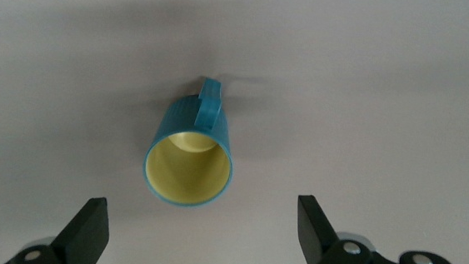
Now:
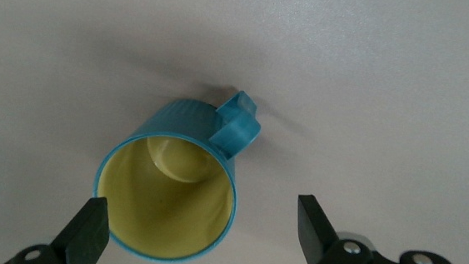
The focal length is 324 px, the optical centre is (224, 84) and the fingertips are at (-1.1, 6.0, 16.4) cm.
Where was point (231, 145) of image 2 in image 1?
[208, 120]
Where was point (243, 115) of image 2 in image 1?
[206, 99]
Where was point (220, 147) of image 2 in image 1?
[203, 126]
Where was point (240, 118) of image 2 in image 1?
[205, 102]
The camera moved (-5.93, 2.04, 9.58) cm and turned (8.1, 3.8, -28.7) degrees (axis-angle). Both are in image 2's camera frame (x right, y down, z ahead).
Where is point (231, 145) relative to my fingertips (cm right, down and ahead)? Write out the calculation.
Match in image 1: (208, 120)
Lens distortion: small
With the camera's turn undone = (208, 120) rotated by (-8.1, -3.8, 28.7) degrees = (159, 148)
Shift in x = 159 − 231 = -72 px
Pixels from centre = 159 − 224 = -65 px
Depth = (focal length × move right − pixels from centre × move ahead) ÷ shift = (324 × (-5.93) − (-65) × 9.58) ÷ (-72) = (-1921.32 − (-622.7)) ÷ (-72) = -1298.62 ÷ (-72) = 18.0 cm
Right of the camera = (x − centre x) × depth ÷ focal length = (231 − 224) × 18.0 ÷ 324 = 0.4 cm
Down from the camera = (y − centre y) × depth ÷ focal length = (145 − 84) × 18.0 ÷ 324 = 3.4 cm
Offset = (right, down, depth) − fingertips = (0.4, 3.4, 18.0) − (-1.1, 6.0, 16.4) = (1.5, -2.6, 1.6) cm
Between the fingers? no
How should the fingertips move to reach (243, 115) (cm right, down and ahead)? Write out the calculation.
Match in image 1: (206, 99)
Lens distortion: small
With the camera's turn undone = (206, 99) rotated by (-8.1, -3.8, 28.7) degrees = (168, 128)
Shift in x = 168 − 243 = -75 px
Pixels from centre = 168 − 224 = -56 px
Depth = (focal length × move right − pixels from centre × move ahead) ÷ shift = (324 × (-5.93) − (-56) × 9.58) ÷ (-75) = (-1921.32 − (-536.48)) ÷ (-75) = -1384.84 ÷ (-75) = 18.5 cm
Right of the camera = (x − centre x) × depth ÷ focal length = (243 − 224) × 18.5 ÷ 324 = 1.1 cm
Down from the camera = (y − centre y) × depth ÷ focal length = (115 − 84) × 18.5 ÷ 324 = 1.8 cm
Offset = (right, down, depth) − fingertips = (1.1, 1.8, 18.5) − (-1.1, 6.0, 16.4) = (2.2, -4.2, 2.1) cm
Between the fingers? no
